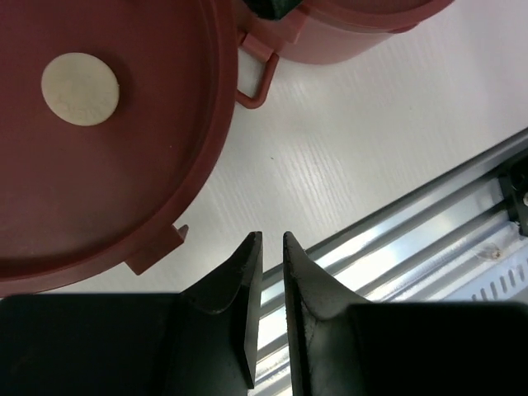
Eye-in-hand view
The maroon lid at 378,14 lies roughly 116 millimeters from the fingertips.
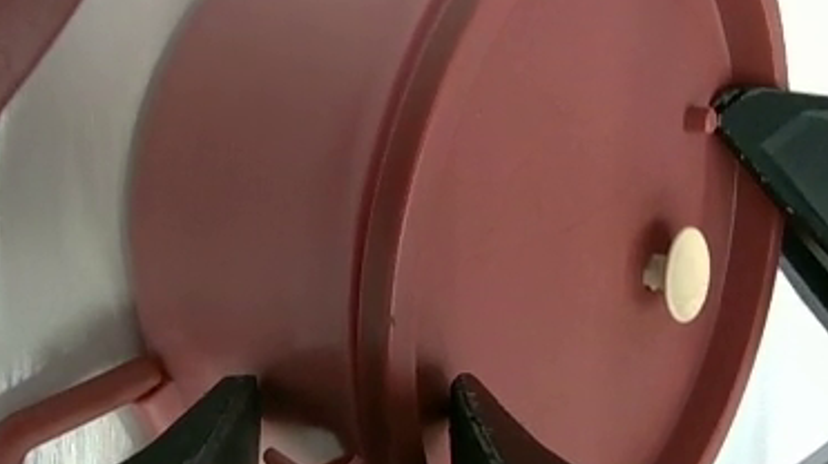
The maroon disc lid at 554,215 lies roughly 56 millimeters from the fingertips.
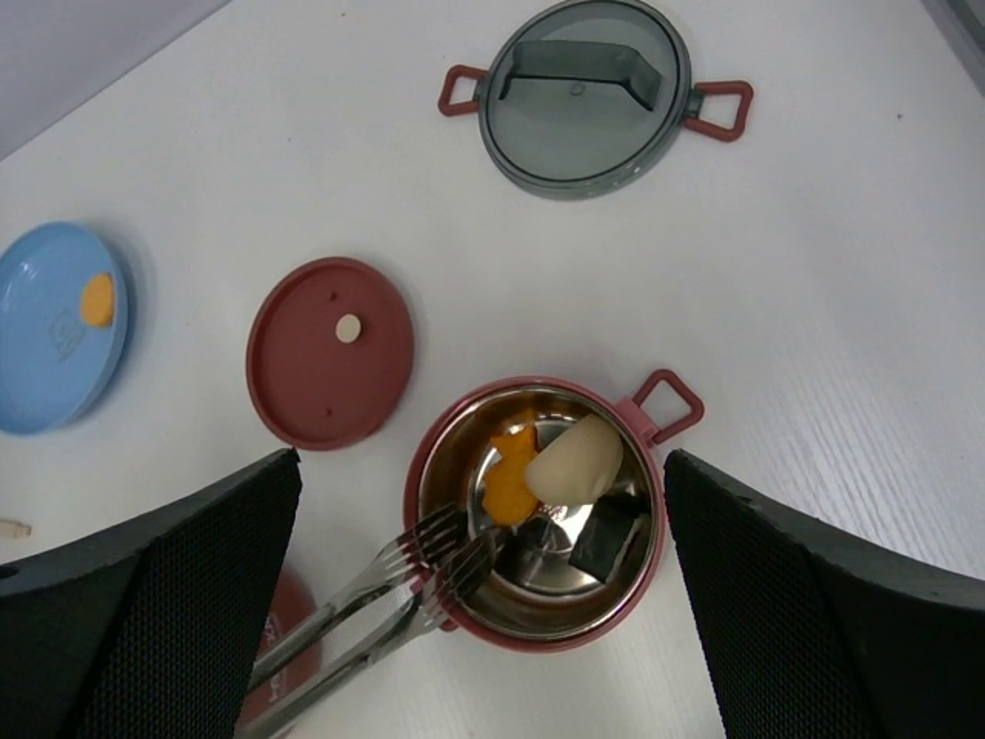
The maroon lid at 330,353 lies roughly 328 millimeters from the fingertips.
